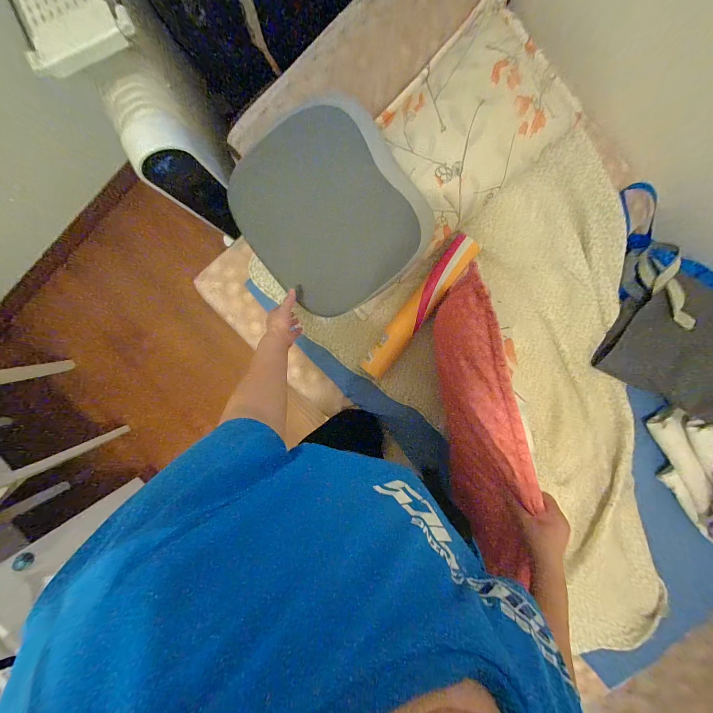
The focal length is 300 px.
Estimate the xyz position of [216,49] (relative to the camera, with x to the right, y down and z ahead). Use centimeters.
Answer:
(-28.8, -63.3, 62.2)

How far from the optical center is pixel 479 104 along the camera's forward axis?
2.083 ft

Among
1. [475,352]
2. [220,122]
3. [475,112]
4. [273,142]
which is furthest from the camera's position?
[220,122]

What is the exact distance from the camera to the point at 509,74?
0.631 metres

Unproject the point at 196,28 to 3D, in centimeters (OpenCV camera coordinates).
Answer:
(-30.9, -63.3, 58.3)

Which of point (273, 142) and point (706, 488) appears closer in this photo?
point (273, 142)

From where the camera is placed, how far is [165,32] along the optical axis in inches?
21.84

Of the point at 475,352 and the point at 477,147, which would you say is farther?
the point at 477,147

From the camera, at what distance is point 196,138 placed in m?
0.674

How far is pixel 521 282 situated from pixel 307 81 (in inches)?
26.71

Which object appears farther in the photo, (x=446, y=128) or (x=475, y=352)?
(x=446, y=128)

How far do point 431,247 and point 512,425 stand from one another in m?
0.428

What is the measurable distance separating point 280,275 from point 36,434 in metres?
1.006

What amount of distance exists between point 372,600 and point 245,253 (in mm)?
785

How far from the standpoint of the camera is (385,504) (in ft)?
0.872

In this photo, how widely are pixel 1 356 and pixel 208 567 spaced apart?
1158mm

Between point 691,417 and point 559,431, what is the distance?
287mm

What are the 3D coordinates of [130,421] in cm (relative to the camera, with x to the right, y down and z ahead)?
(-91.5, 26.2, 122.2)

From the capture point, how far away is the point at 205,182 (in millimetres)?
691

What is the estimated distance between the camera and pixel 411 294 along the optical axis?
2.381ft

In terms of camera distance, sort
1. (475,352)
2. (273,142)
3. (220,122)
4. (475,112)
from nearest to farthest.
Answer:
1. (475,352)
2. (273,142)
3. (475,112)
4. (220,122)

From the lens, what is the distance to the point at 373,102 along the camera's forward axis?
2.210ft

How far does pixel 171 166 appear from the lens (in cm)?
62.6
